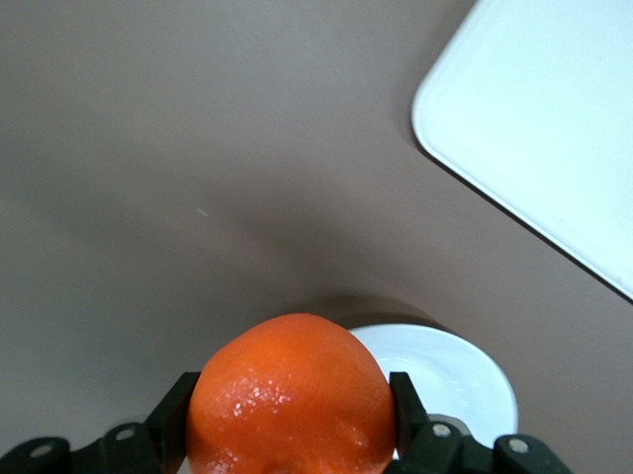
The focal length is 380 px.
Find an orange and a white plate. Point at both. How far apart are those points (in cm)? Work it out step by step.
Orange: at (291, 399), depth ~ 12.1 cm
White plate: at (460, 384), depth ~ 32.5 cm
Offset across the image ~ 14.8 cm
Depth offset = 32.5 - 12.1 = 20.4 cm
Distance = sqrt(offset across the image**2 + depth offset**2) = sqrt(14.8**2 + 20.4**2) = 25.2 cm
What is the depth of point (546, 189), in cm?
30.0
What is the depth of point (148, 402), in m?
0.34
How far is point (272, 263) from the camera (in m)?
0.31
